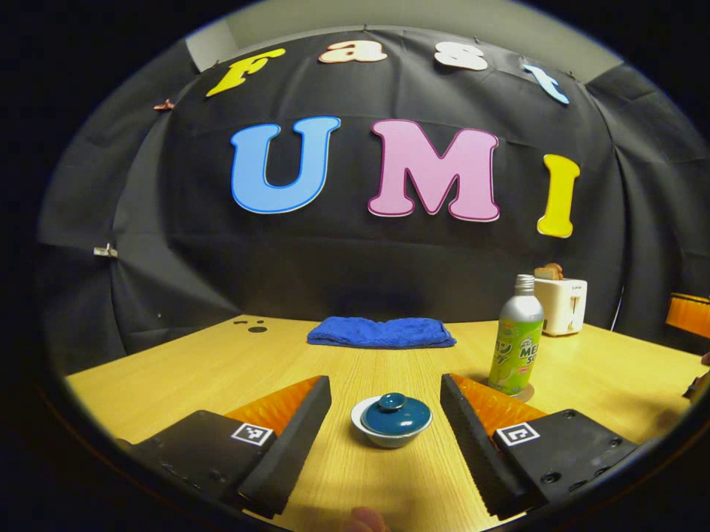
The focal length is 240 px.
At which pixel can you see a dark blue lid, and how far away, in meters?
[396,415], 0.169 meters

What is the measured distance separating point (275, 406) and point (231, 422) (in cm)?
3.1

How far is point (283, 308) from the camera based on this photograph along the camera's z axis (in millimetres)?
742

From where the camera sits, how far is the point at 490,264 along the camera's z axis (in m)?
0.636

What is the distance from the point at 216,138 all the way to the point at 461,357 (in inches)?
39.85

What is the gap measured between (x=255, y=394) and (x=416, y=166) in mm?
691

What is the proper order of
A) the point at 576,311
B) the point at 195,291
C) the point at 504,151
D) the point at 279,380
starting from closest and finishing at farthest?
the point at 279,380, the point at 576,311, the point at 504,151, the point at 195,291

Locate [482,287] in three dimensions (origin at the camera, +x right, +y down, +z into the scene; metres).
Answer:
(0.386, 0.072, 0.654)

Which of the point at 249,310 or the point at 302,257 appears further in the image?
the point at 249,310

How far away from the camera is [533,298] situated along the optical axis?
237mm

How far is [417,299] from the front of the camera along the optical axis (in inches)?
26.88

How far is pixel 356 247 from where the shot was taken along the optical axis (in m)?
0.668

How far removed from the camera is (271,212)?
0.645m

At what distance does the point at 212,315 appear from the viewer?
2.366ft

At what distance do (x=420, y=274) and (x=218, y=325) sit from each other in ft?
2.099

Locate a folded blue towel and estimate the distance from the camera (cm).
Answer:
(381, 331), 58.1 cm

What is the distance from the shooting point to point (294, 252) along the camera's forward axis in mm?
682

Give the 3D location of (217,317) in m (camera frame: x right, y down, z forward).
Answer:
(-0.497, 0.197, 0.729)

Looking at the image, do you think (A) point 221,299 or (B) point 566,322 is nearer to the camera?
(B) point 566,322

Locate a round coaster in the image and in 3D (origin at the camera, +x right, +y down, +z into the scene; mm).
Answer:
(524, 392), at (233, 208, 229)
